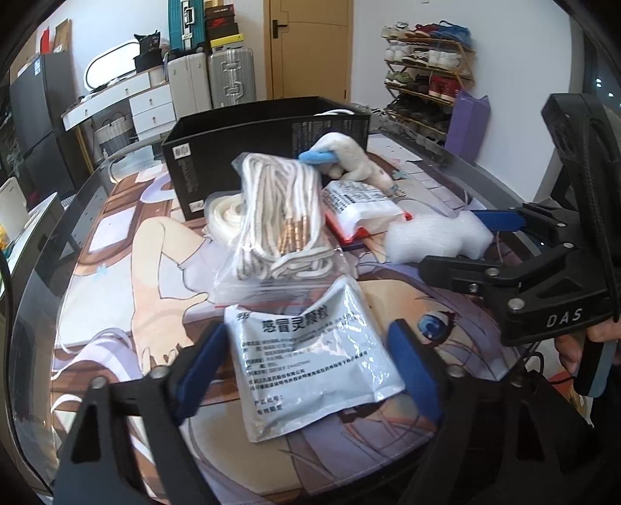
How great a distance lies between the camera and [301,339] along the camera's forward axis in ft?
0.364

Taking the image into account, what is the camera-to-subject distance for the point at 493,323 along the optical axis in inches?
4.72

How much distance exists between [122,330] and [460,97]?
158.1 cm

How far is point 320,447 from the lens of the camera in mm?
81

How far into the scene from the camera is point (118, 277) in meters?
0.144

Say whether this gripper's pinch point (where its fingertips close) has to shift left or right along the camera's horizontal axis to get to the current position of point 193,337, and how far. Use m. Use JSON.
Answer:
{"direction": "left", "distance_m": 0.065}

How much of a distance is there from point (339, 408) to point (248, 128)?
0.185m

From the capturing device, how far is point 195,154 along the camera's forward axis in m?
0.152

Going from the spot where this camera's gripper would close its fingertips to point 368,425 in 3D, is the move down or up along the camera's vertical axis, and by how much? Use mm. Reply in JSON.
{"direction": "down", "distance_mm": 42}

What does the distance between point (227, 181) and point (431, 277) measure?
0.164 metres

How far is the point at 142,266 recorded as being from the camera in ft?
0.503

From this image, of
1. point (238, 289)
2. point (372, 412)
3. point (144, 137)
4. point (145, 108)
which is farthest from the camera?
point (144, 137)

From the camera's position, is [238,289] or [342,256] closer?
[238,289]

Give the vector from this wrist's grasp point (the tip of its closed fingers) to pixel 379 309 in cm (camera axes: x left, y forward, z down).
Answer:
(-4.1, 0.2, -0.5)

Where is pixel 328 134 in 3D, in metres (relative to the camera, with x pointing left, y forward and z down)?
(-0.014, 0.160, -0.092)

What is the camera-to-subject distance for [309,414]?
0.090 m

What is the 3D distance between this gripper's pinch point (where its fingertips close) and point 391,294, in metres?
0.053

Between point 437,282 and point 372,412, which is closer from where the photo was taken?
point 372,412

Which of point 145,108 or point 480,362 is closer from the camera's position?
point 480,362

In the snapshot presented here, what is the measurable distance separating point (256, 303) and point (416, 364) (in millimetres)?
87

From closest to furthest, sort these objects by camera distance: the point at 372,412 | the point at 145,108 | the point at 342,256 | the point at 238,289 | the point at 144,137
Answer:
the point at 372,412 < the point at 238,289 < the point at 342,256 < the point at 145,108 < the point at 144,137

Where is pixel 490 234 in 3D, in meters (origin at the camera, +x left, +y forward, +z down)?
(-0.142, 0.147, -0.019)

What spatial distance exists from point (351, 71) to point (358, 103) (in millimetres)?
412

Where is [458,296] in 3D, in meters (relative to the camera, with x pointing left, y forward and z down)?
(-0.101, 0.137, 0.026)

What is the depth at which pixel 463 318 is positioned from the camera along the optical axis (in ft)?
0.410

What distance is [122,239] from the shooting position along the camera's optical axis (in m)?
0.175

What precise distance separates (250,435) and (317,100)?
32.7 cm
